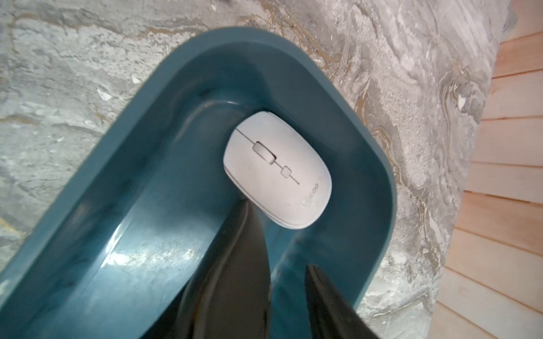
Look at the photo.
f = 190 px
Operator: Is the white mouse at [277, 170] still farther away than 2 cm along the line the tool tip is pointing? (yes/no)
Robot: yes
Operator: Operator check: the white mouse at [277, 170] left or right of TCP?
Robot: right
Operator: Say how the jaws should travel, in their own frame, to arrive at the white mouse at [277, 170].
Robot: 1.1 cm to the right, 2.5 cm up and 5.8 cm forward
